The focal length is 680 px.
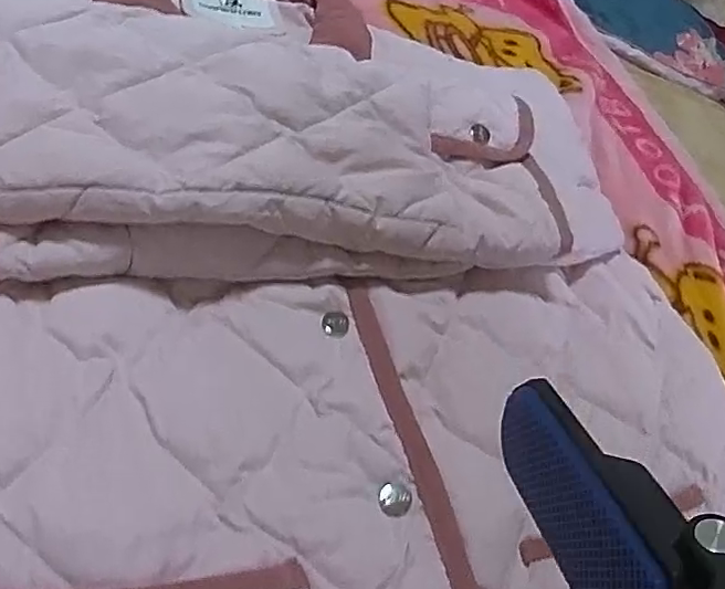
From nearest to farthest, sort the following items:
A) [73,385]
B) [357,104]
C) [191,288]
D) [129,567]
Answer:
[129,567] < [73,385] < [191,288] < [357,104]

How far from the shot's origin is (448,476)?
12.34 inches

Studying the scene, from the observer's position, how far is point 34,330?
10.81 inches

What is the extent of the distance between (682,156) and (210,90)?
60.5cm

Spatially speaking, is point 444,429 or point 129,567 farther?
point 444,429

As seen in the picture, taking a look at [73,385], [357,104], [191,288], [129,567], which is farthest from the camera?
[357,104]

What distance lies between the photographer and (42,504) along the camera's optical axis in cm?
22.8

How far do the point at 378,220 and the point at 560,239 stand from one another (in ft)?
0.41

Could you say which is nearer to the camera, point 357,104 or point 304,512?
point 304,512

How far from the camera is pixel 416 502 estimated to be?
11.73 inches

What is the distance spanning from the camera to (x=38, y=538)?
0.715 ft

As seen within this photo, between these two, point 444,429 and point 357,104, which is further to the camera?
point 357,104

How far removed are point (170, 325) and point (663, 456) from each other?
0.29m

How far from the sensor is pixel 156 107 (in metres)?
0.33

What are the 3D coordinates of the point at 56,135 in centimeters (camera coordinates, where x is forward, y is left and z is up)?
(29.5, 14.5, 7.5)

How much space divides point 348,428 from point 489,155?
0.695 ft

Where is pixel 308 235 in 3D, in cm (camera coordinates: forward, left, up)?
(34.6, 2.7, 3.0)

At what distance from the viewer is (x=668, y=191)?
2.147 ft

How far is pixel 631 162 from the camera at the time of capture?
2.160 ft

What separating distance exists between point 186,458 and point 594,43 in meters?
0.81

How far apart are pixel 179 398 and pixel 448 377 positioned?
141 mm

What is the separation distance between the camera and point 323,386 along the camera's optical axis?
0.32 meters

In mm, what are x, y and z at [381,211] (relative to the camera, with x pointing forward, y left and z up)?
(361, -11, 44)
